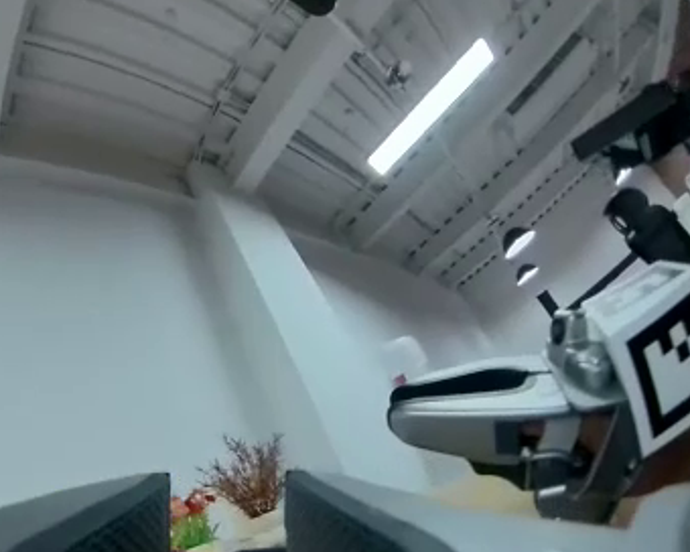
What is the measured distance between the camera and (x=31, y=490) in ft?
1.399

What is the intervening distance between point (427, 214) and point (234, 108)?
311.6 centimetres

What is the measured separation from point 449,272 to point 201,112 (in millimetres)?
4965

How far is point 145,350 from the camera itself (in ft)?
3.546

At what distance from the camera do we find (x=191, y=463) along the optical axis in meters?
0.910

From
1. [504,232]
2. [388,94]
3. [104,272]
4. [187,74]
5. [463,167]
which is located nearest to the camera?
[104,272]

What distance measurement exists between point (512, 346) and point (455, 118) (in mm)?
3599

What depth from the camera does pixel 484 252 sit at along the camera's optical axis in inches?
220.70

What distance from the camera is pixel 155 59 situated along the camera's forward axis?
5.153 ft

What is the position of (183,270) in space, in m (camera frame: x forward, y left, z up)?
(1.606, 0.915, 0.055)

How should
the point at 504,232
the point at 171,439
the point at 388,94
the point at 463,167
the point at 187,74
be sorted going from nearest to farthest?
1. the point at 171,439
2. the point at 187,74
3. the point at 388,94
4. the point at 463,167
5. the point at 504,232

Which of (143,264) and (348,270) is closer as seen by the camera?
(143,264)

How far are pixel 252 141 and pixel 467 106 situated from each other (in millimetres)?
2416

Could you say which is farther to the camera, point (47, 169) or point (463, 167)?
point (463, 167)

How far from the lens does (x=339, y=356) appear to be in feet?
5.357

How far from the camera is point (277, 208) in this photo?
3088 millimetres

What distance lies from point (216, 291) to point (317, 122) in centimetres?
185.3

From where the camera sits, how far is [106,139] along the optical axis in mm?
1690

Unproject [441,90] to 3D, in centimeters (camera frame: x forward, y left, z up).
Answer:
(239.8, -81.8, 144.2)

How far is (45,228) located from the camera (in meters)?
1.036

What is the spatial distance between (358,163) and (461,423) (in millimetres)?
3453

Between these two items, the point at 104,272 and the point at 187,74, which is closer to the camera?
the point at 104,272

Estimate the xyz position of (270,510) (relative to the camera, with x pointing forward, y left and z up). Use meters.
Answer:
(0.563, 0.134, -0.535)
